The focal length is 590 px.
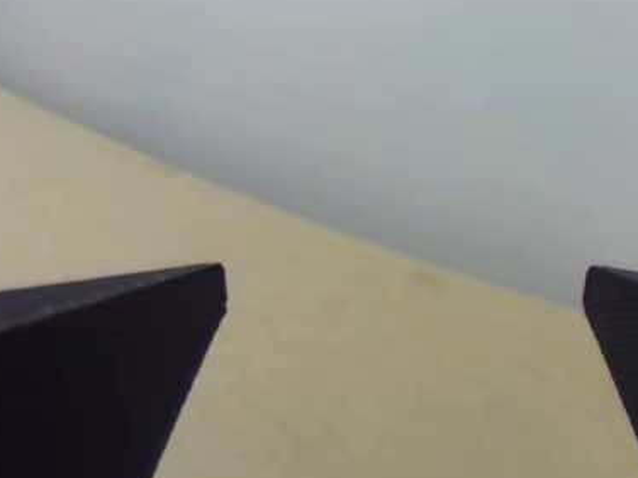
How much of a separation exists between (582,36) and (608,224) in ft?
0.655

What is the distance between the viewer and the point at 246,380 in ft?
1.085

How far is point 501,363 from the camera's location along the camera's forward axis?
0.407 metres

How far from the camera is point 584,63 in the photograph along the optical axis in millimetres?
517

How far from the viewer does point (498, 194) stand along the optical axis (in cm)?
58.5

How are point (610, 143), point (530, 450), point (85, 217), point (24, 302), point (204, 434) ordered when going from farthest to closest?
point (610, 143) → point (85, 217) → point (530, 450) → point (204, 434) → point (24, 302)

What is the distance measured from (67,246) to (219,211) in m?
0.175

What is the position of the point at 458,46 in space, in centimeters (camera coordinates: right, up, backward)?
(13.9, 19.3, -55.2)

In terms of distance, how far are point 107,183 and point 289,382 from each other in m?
0.306

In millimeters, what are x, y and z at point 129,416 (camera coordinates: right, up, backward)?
(-29, -27, -82)

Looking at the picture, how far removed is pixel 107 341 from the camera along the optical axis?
0.076m

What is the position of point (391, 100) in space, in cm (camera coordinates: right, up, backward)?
(7.4, 14.3, -59.1)

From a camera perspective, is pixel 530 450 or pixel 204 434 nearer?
pixel 204 434

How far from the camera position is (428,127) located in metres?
0.587

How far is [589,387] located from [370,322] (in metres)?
0.171

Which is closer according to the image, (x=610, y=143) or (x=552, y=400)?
(x=552, y=400)

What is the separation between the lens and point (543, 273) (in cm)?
59.5

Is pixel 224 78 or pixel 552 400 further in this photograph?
pixel 224 78

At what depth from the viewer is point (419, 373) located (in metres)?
0.378

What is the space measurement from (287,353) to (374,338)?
0.072 meters

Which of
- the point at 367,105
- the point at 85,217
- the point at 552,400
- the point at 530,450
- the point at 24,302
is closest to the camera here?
the point at 24,302

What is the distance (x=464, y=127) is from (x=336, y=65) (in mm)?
150

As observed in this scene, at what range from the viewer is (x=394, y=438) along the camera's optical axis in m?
0.311
